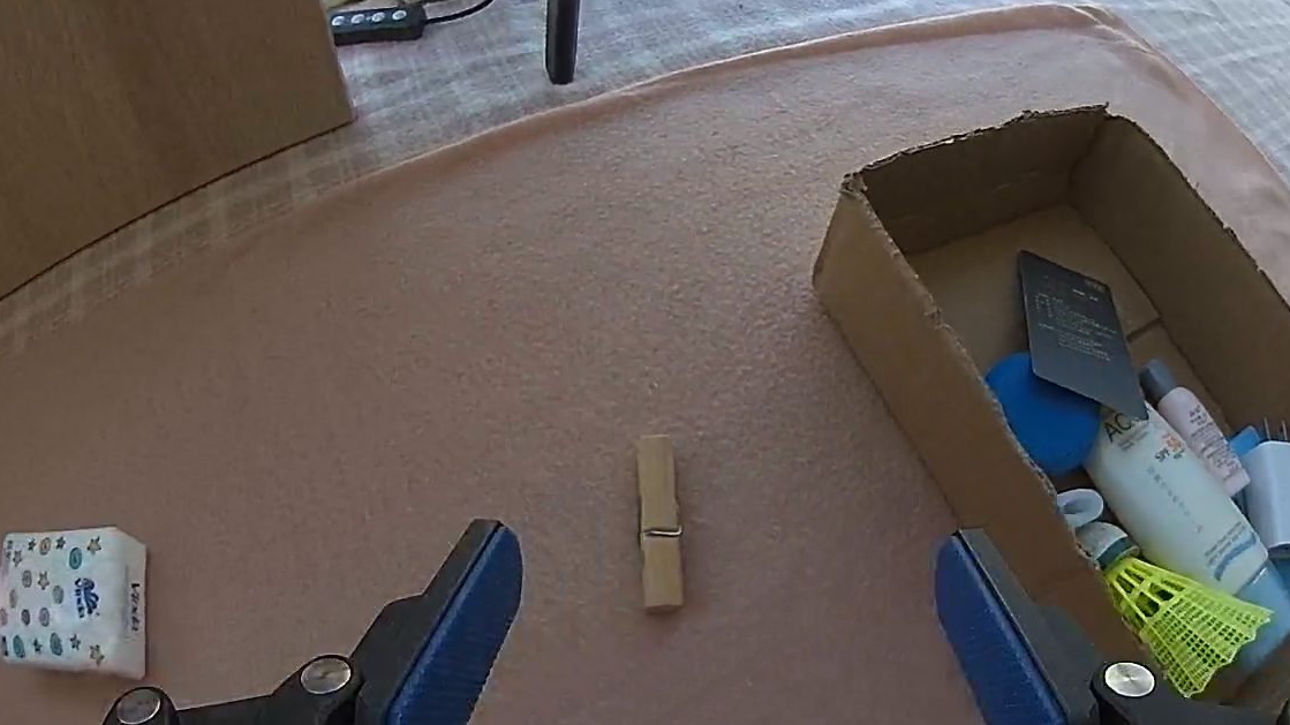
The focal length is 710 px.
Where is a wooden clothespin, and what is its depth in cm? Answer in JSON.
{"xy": [664, 593], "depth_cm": 21.8}
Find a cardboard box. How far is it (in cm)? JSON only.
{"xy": [927, 234], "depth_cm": 29.6}
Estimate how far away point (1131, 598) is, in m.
0.198
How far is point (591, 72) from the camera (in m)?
0.355
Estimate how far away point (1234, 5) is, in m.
0.574
